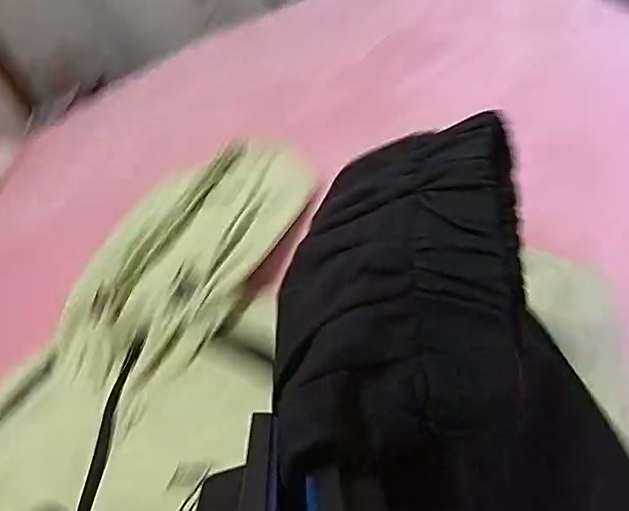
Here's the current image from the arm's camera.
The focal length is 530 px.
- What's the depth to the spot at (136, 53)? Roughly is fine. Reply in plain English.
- Its depth is about 2153 mm.
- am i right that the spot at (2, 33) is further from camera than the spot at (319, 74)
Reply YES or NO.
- YES
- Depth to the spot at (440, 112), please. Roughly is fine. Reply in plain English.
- Approximately 531 mm.
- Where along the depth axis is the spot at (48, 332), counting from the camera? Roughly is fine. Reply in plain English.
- About 572 mm.
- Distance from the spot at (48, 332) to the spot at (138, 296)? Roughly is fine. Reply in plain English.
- Estimated: 180 mm.
